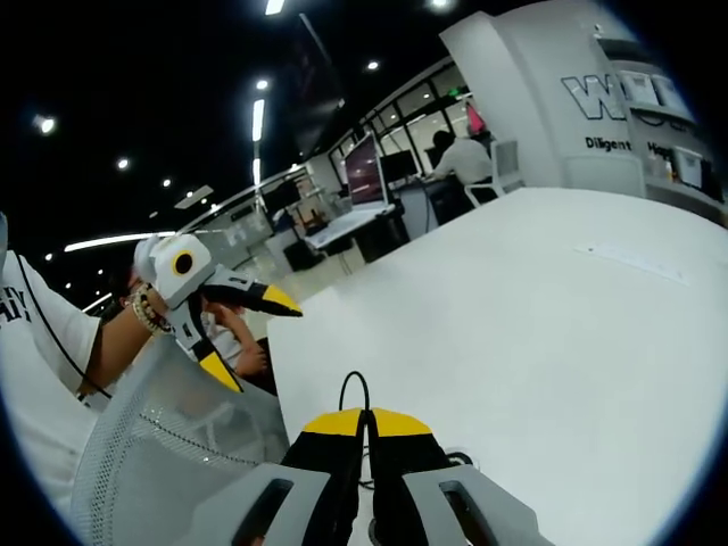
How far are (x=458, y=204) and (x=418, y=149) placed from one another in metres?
2.107

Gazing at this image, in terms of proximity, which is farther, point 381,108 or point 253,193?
point 253,193

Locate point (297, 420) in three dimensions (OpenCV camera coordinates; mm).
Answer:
(-88, 168, 262)

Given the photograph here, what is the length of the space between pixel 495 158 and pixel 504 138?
1.295 ft

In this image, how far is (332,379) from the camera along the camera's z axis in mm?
311

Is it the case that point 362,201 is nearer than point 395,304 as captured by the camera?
No

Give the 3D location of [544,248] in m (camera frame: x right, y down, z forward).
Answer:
(0.355, -0.077, 0.384)

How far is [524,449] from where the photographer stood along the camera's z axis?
137mm

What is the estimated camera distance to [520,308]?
28.6 cm

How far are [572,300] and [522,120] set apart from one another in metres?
1.815

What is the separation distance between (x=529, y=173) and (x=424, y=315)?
1834 millimetres

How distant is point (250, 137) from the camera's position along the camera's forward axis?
2779 millimetres

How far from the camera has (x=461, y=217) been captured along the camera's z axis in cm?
71.7

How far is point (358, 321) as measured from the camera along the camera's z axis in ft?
1.371

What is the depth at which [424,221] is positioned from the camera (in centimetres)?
196.5

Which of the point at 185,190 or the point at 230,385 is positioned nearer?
the point at 230,385

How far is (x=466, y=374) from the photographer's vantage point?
0.780 ft

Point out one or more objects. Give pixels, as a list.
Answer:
- ring (347, 386)
